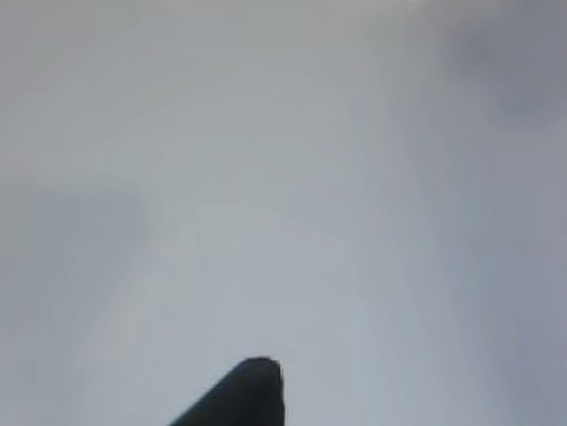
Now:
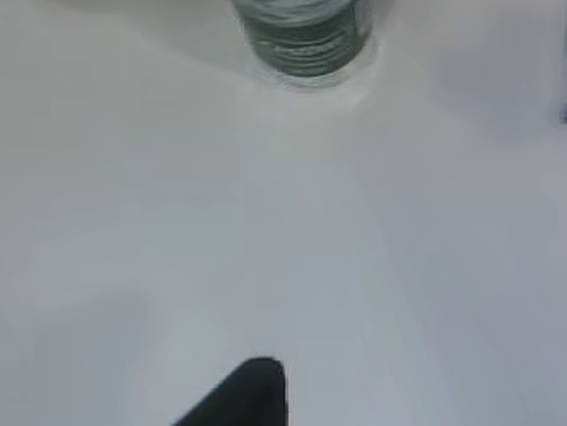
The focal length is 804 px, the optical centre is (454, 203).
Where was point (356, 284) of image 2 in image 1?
[391, 186]
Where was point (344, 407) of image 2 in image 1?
[363, 307]
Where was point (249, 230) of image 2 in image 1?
[289, 113]
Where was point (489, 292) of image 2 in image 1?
[525, 215]
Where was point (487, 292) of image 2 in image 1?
[523, 215]
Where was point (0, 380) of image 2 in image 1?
[16, 226]
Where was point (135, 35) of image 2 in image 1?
out of view
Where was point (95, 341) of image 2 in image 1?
[118, 201]
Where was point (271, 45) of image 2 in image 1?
out of view
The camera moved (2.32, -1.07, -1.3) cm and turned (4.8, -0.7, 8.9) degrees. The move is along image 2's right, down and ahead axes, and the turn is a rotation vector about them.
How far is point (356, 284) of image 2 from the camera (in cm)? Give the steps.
Match in image 1: (391, 186)
Lens distortion: small
With the camera's turn undone = (391, 186) rotated by (-4.8, 0.7, -8.9) degrees = (404, 262)
Disparity in x = 404 - 356 = 48 px
Pixels from centre = 404 - 454 = -50 px
Depth = (focal length * move right - pixels from centre * move ahead) / disparity = (804 * 2.32 - (-50) * (-1.3)) / 48 = (1865.28 - 65) / 48 = 1800.28 / 48 = 37.5 cm
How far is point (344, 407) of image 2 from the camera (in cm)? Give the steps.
Match in image 1: (363, 307)
Lens distortion: small
With the camera's turn undone = (363, 307) rotated by (-4.8, 0.7, -8.9) degrees = (394, 388)
Disparity in x = 394 - 344 = 50 px
Pixels from centre = 394 - 454 = -60 px
Depth = (focal length * move right - pixels from centre * move ahead) / disparity = (804 * 2.32 - (-60) * (-1.3)) / 50 = (1865.28 - 78) / 50 = 1787.28 / 50 = 35.7 cm
